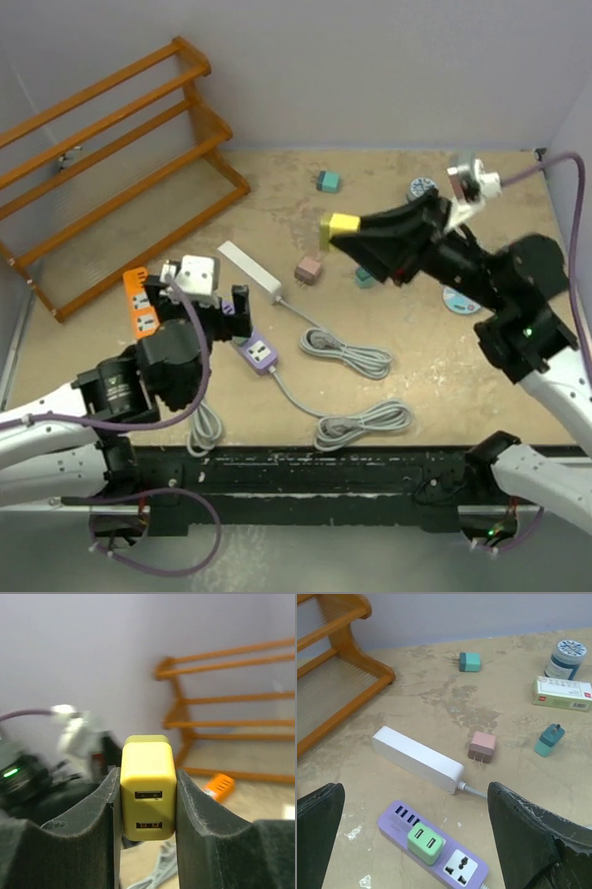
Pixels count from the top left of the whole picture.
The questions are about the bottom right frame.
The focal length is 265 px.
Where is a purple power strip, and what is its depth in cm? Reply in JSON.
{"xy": [394, 823], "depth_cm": 36.5}
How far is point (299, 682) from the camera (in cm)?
58.1
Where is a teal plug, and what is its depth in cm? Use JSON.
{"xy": [549, 739], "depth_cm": 43.6}
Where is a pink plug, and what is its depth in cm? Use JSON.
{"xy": [483, 746], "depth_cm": 44.9}
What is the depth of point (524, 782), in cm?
43.9
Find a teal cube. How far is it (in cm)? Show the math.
Pixel: (469, 662)
Edge pixels: (458, 662), (480, 662)
Apparent size = 480 - 458 = 22 px
Physical size ~ 4.8 cm
Distance from the camera = focal length * physical size / apparent size = 265 * 4.8 / 22 = 57.8 cm
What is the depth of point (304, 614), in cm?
52.3
